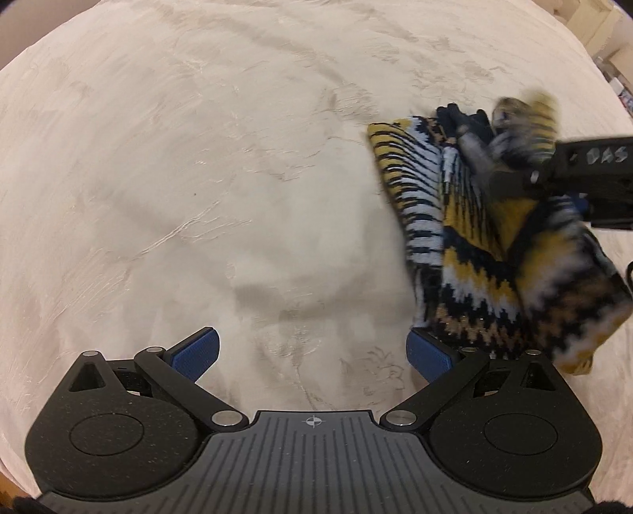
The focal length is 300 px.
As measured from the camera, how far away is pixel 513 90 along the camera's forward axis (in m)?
0.313

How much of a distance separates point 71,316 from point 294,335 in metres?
0.172

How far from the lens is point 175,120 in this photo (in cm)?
19.8

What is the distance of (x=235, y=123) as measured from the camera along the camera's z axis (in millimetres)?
205

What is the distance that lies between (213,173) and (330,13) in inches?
11.77

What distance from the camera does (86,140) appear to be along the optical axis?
0.182 metres

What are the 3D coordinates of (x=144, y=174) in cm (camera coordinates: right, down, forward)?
(-13.1, -7.0, 19.0)

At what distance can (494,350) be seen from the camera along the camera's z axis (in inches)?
7.38

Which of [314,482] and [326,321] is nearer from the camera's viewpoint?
[314,482]

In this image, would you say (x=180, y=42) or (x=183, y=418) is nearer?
(x=183, y=418)

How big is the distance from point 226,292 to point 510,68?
561 mm

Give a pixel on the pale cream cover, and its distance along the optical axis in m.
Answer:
(197, 178), 0.192 m

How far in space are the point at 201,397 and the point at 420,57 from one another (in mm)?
399

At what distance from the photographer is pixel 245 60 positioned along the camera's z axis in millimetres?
230

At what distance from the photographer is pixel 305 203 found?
196mm

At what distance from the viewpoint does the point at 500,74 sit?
0.322 metres

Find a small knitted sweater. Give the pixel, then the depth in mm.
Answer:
(467, 253), 201 mm

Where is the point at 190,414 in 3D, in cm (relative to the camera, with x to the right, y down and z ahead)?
(-3.1, 3.7, 6.2)
